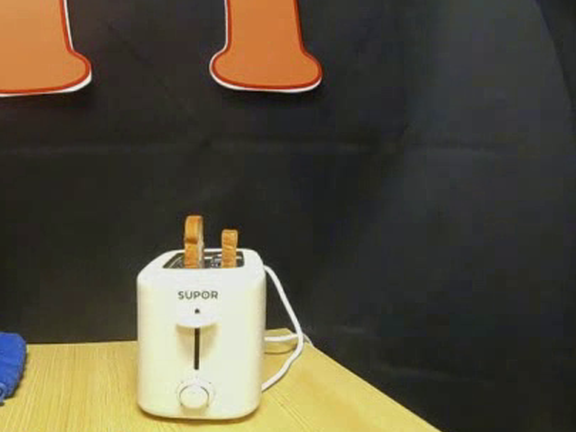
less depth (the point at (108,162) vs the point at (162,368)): The point at (162,368)
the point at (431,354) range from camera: 708 millimeters
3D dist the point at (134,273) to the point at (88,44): 351 millimeters
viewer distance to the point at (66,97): 502 millimeters
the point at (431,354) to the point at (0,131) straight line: 754 millimeters
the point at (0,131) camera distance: 477 millimeters
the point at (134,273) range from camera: 574 millimeters
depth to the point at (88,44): 501 millimeters
